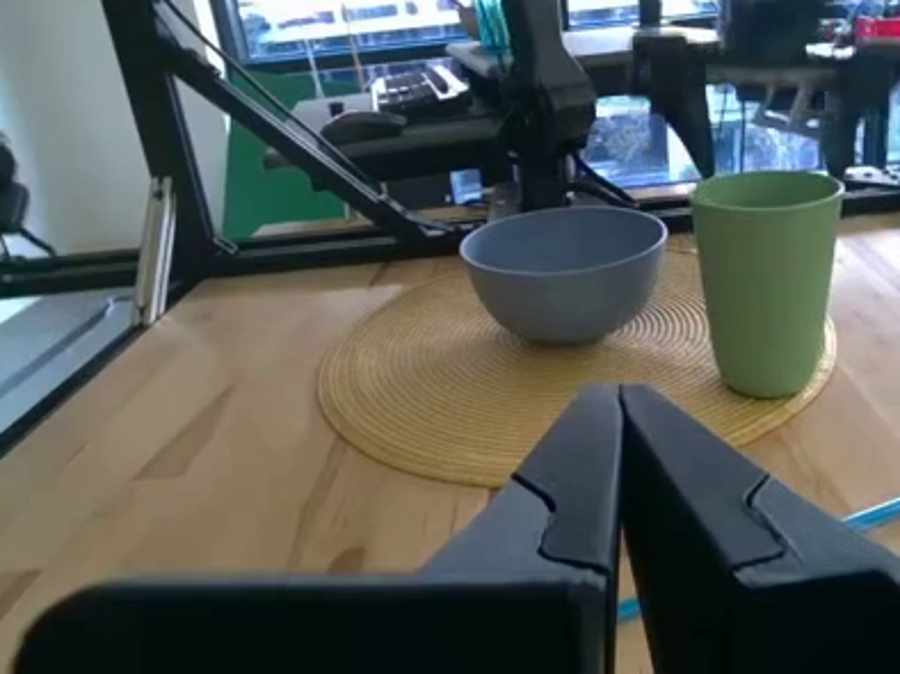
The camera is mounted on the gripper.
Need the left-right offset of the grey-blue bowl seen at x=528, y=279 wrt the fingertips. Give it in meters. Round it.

0.03 m to the left

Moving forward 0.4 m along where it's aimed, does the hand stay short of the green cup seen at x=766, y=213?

No

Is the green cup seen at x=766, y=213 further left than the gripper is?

No

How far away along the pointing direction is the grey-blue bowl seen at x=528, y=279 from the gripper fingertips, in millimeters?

Around 341 mm

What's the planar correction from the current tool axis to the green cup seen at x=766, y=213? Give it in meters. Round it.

0.10 m to the right, then 0.04 m down

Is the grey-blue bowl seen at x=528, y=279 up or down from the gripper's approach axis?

Down

